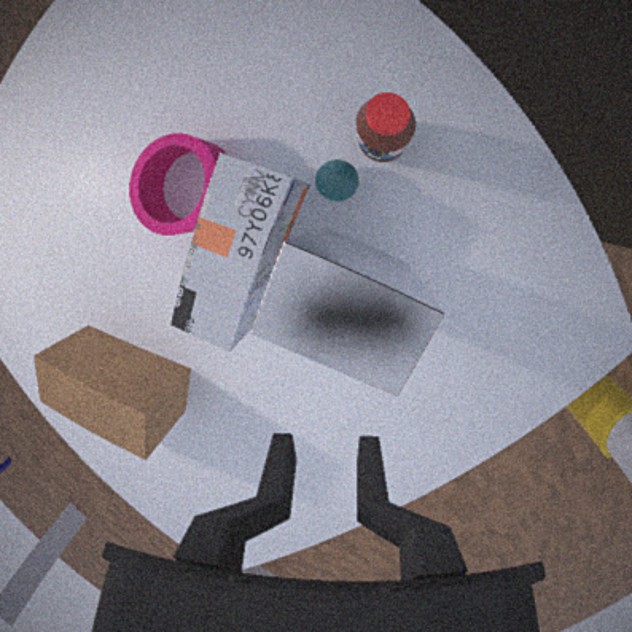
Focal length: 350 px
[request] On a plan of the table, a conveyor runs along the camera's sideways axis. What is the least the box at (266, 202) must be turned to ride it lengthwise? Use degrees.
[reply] about 68 deg
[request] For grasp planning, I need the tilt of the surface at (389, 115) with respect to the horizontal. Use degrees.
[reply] about 0 deg
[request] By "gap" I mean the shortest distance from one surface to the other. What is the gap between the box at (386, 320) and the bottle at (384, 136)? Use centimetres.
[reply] about 8 centimeters
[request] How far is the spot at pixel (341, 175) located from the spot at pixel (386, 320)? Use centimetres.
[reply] about 16 centimeters
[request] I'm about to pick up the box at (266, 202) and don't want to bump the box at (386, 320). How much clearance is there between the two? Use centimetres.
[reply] about 3 centimeters
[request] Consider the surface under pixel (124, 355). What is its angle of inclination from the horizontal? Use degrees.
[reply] about 90 deg
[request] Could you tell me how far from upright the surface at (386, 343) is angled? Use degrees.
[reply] about 90 deg
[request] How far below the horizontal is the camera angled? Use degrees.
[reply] about 71 deg
